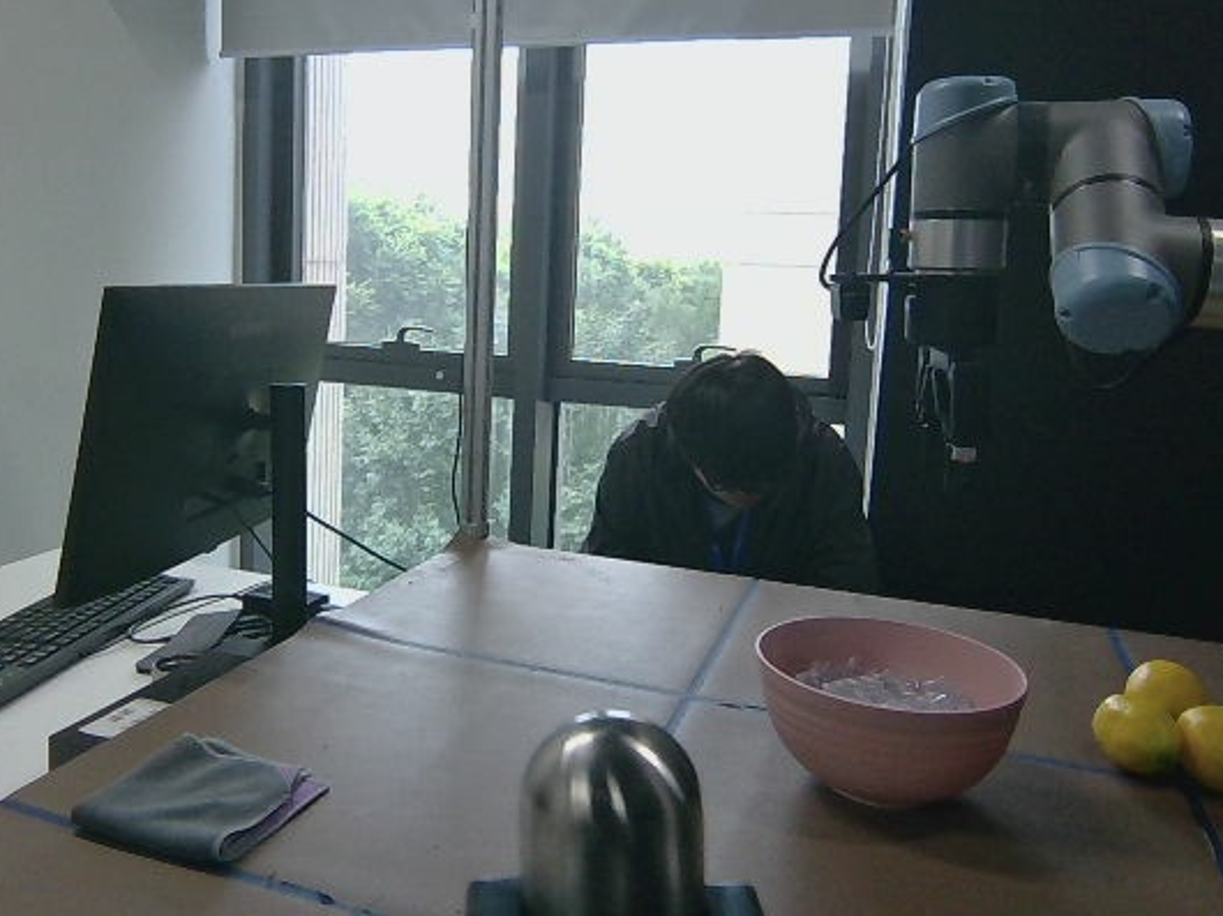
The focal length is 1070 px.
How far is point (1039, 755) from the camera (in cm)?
87.4
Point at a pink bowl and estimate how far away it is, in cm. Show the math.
Pixel: (884, 755)
Edges: (769, 712), (1018, 712)
Size in the image = 1018 − 769 = 249 px
Physical size ≈ 17.0 cm
Distance from the camera = focal length × physical size / size in the image = 1070 × 17.0 / 249 = 73.1 cm
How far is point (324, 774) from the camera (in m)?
0.80
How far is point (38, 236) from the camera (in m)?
2.29
